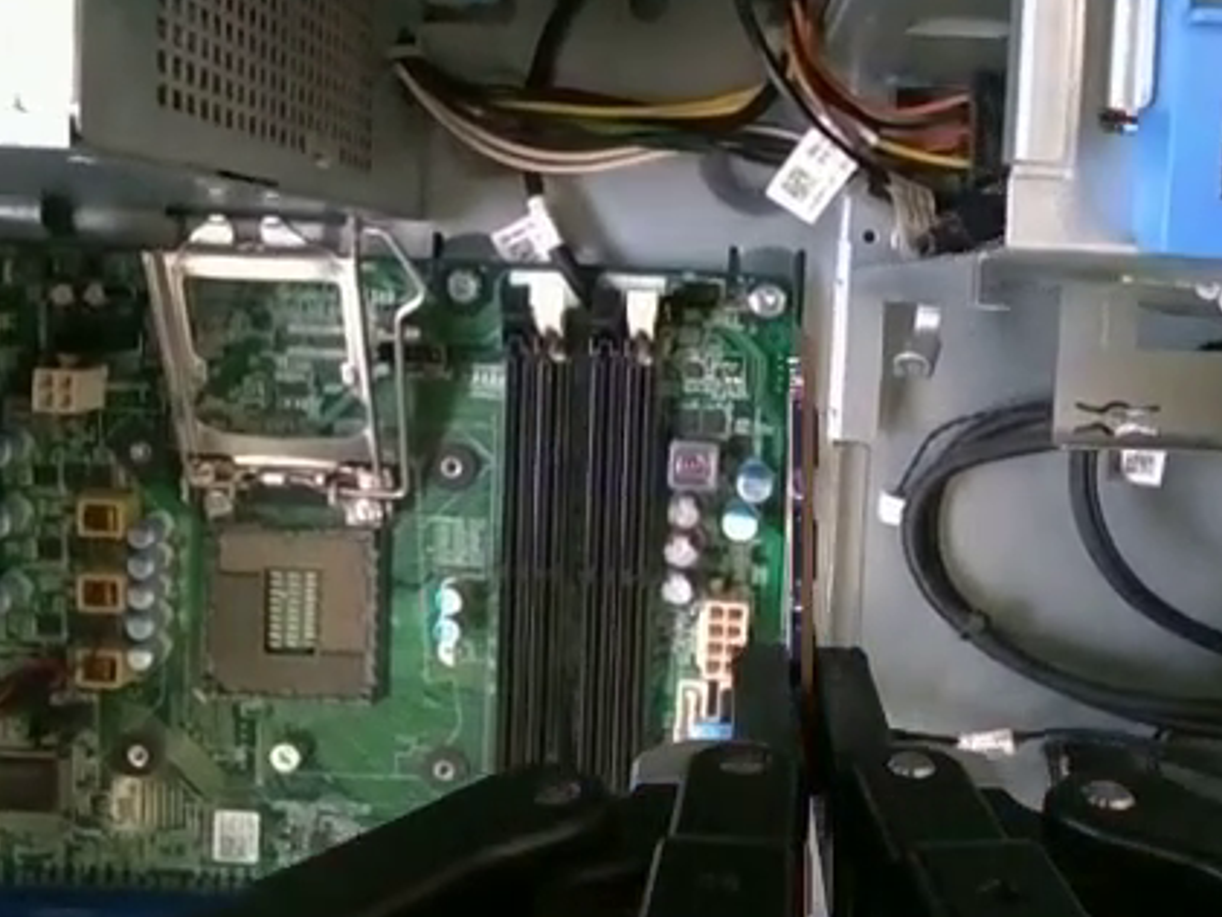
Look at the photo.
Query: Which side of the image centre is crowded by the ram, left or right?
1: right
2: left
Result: 1
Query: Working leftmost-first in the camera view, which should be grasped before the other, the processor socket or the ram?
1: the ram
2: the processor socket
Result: 2
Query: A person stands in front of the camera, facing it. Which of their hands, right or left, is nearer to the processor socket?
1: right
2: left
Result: 1
